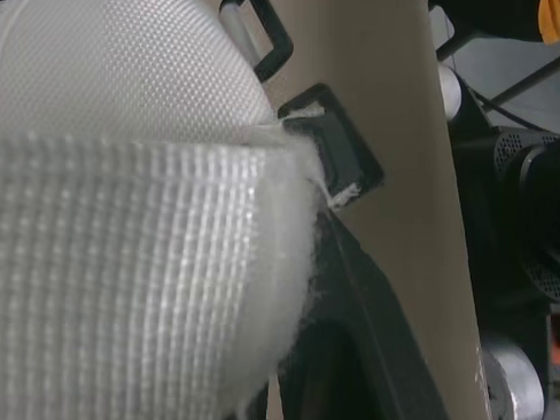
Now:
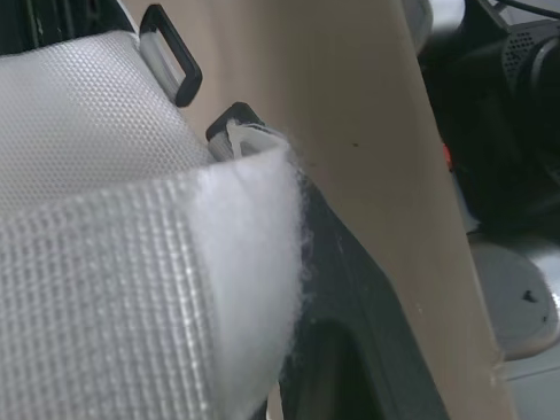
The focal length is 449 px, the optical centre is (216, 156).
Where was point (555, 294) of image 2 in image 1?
[513, 394]
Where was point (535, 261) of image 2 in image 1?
[497, 357]
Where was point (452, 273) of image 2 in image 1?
[451, 336]
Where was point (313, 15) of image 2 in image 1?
[358, 53]
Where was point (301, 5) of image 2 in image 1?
[348, 41]
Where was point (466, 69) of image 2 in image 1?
[458, 157]
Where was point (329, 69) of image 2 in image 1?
[365, 106]
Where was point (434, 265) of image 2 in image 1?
[435, 323]
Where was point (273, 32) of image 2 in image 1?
[319, 58]
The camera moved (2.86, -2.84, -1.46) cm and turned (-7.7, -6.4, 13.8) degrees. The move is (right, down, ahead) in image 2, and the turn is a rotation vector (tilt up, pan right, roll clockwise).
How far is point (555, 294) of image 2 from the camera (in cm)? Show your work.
Same point in image 1: (513, 394)
Lens distortion: too large to triangulate
Depth ≈ 29.4 cm
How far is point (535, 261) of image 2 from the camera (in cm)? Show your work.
Same point in image 1: (497, 357)
Lens distortion: too large to triangulate
Depth ≈ 30.4 cm
